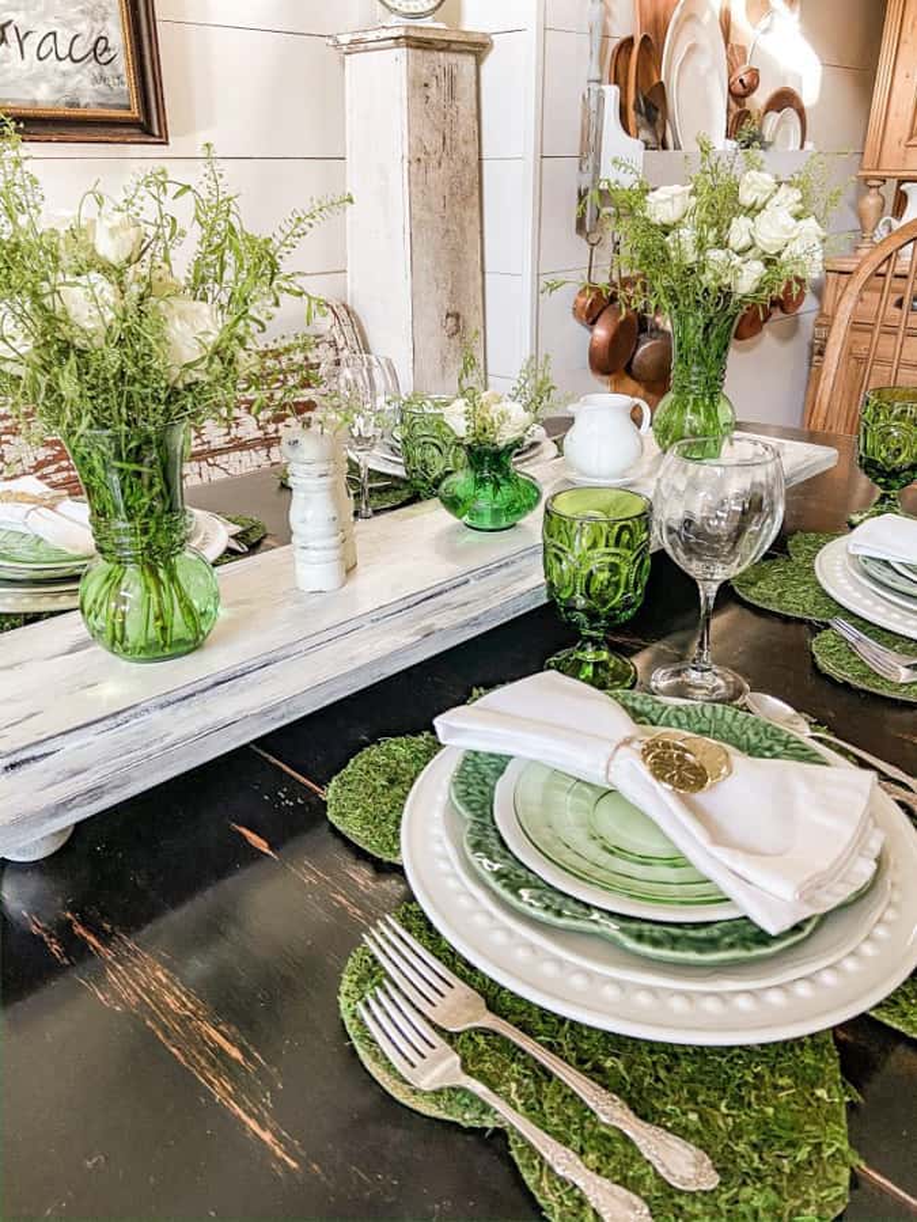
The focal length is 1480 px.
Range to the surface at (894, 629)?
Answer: 42.7 inches
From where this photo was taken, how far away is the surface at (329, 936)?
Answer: 30.5 inches
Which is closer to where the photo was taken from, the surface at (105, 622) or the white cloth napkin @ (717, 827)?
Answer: the white cloth napkin @ (717, 827)
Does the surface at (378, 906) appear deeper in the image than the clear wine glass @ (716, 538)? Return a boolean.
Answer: false
